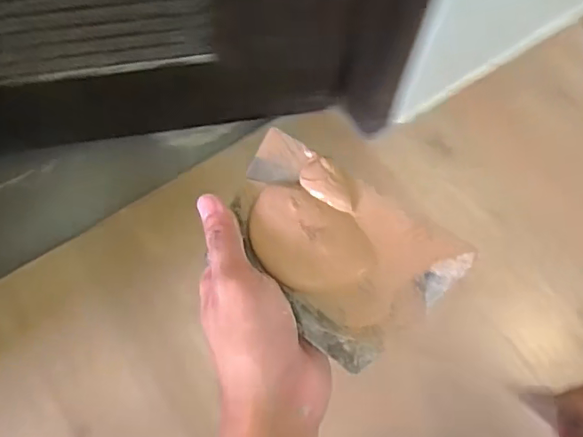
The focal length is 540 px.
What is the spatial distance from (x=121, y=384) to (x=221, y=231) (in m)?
0.46

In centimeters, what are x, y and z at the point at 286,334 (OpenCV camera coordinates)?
(-0.3, 6.2, 28.9)

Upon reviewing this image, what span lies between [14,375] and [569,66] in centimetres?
91.4

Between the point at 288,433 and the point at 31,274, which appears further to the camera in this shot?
the point at 31,274

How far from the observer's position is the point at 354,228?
12.34 inches

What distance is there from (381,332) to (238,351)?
79mm

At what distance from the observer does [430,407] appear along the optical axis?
661 millimetres

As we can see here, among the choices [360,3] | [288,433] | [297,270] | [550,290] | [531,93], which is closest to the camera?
[288,433]

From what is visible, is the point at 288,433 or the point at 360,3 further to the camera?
the point at 360,3

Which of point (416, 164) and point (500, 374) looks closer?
point (500, 374)

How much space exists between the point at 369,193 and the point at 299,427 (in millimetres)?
136

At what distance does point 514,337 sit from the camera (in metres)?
0.68

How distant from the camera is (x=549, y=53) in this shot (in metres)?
0.86

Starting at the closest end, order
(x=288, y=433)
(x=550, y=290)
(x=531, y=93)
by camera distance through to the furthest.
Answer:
(x=288, y=433) < (x=550, y=290) < (x=531, y=93)

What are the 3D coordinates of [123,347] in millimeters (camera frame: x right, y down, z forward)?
(-217, 168, 702)

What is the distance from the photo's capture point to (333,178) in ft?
1.06

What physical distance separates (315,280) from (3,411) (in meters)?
0.53

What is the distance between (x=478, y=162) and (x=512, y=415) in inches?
13.84

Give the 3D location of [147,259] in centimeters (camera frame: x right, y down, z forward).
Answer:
(-20.0, 5.7, 74.8)

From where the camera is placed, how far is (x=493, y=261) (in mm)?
711

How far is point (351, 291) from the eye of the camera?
30.6 cm

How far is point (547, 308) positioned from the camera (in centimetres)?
69.6

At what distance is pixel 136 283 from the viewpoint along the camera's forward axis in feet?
2.41
